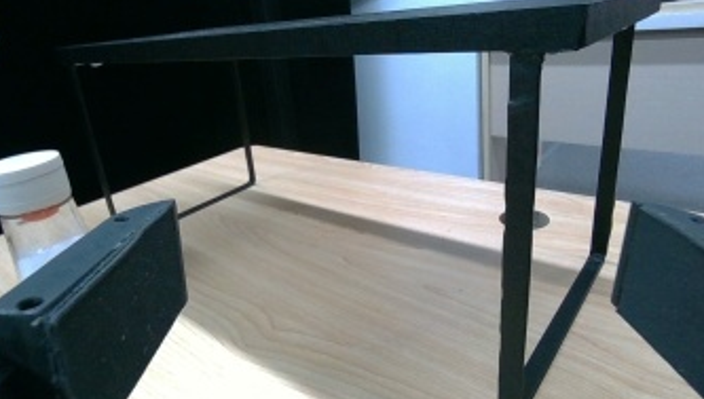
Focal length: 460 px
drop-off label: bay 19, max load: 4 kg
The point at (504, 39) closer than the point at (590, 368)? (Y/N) Y
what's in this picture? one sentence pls A wrist camera view of a black open-frame stand on a pale wooden table, with dark gripper jaws at the edges and a clear container with a white lid on the left.
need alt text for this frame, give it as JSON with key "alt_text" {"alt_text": "Black raised shelf standing on a light wood-grain tabletop, with a white-capped clear container at the left and dark gripper fingers at both sides"}
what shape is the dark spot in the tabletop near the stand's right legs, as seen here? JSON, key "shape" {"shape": "oval"}
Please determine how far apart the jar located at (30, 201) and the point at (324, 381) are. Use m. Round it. about 0.21 meters
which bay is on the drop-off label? bay 19
